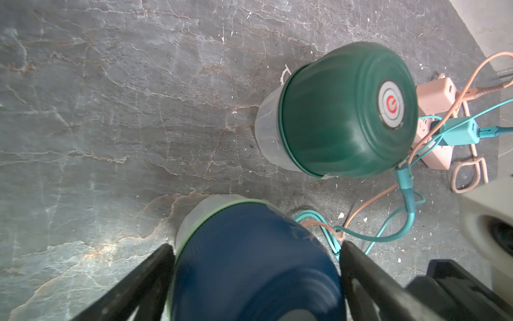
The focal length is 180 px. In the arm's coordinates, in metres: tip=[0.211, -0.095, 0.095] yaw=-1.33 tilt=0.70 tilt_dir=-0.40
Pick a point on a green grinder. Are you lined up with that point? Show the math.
Green grinder: pixel (344, 111)
Going straight down, the gripper lands at: (256, 254)
Error right in the picture ≈ 0.044 m
Error up in the picture ≈ 0.073 m
Picture right, in the arm's axes = (cos(yaw), sin(yaw)) = (cos(-1.33), sin(-1.33)) = (0.238, -0.971)
Picture up, in the arm's axes = (-sin(yaw), cos(yaw)) = (0.971, 0.238)
Move = error right × picture right + error up × picture up = 0.044 × (0.238, -0.971) + 0.073 × (0.971, 0.238) = (0.081, -0.025) m
Target = tip + move = (0.211, -0.095) + (0.081, -0.025) = (0.292, -0.120) m
Distance to move = √(0.081² + (-0.025)²) = 0.085 m
Lined up (within 0.02 m)? 0.085 ≥ 0.02, so no
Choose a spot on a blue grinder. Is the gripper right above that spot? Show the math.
Blue grinder: pixel (249, 278)
Going straight down, the gripper lands at: (256, 254)
Error right in the picture ≈ -0.015 m
Error up in the picture ≈ 0.006 m, after correcting for the viewing angle (in raw pixels, the point is below the landing spot)
Picture right, in the arm's axes = (cos(yaw), sin(yaw)) = (cos(-1.33), sin(-1.33)) = (0.238, -0.971)
Picture up, in the arm's axes = (-sin(yaw), cos(yaw)) = (0.971, 0.238)
Move = error right × picture right + error up × picture up = -0.015 × (0.238, -0.971) + 0.006 × (0.971, 0.238) = (0.002, 0.016) m
Target = tip + move = (0.211, -0.095) + (0.002, 0.016) = (0.213, -0.079) m
Distance to move = √(0.002² + 0.016²) = 0.016 m
Lined up (within 0.02 m)? 0.016 < 0.02, so yes
